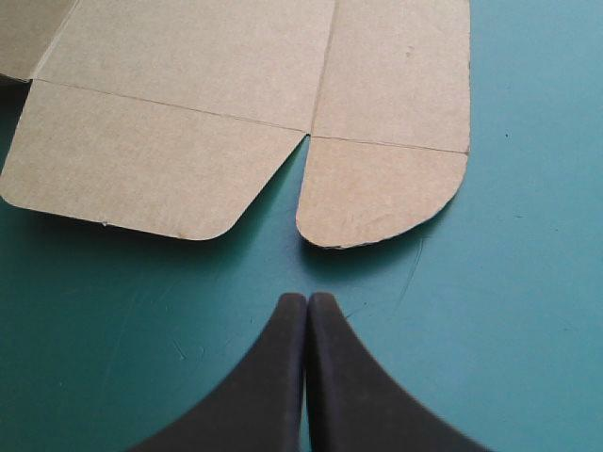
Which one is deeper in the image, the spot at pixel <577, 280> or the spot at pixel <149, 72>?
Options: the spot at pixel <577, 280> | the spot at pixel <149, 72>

the spot at pixel <149, 72>

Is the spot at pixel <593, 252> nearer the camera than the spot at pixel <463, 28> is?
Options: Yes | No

Yes

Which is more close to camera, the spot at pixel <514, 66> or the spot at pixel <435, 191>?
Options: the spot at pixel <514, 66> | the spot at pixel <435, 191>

the spot at pixel <435, 191>

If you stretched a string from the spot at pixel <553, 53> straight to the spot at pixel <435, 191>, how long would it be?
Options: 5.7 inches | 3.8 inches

5.7 inches

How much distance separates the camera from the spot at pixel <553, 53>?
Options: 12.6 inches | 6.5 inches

12.6 inches

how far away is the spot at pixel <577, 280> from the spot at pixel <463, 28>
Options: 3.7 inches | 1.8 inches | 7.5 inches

7.5 inches

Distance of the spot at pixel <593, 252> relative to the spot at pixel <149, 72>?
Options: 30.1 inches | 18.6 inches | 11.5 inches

11.5 inches

